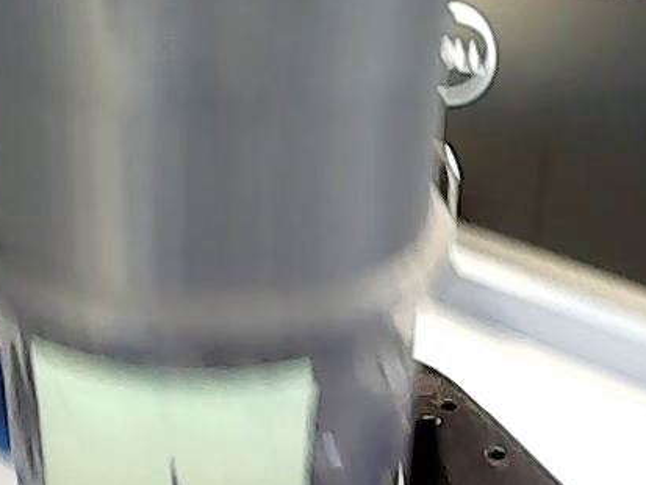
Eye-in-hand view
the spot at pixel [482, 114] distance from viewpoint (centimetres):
55.9
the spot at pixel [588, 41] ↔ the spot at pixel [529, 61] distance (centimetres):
3.4
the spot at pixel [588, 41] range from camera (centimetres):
51.9
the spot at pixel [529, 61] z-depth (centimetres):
53.7
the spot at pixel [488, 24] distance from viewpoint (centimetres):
54.2
